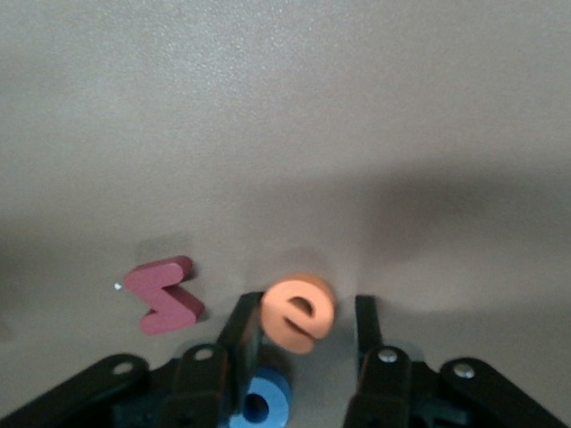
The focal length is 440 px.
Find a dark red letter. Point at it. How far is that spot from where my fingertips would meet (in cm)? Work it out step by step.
Where the fingertips would meet: pixel (308, 321), depth ≈ 16.4 cm
Dark red letter: pixel (163, 294), depth ≈ 15.3 cm
Ahead = object depth - fingertip depth = 15.3 - 16.4 = -1.1 cm
Right of the fingertips ≈ -5.0 cm
Down from the fingertips ≈ -1.3 cm
Total distance = √(ahead² + right² + down²) = √((-1.1)² + (-5.0)² + (-1.3)²) = 5.3 cm
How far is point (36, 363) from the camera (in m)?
0.165
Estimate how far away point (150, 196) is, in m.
0.156
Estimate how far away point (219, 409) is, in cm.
8.9
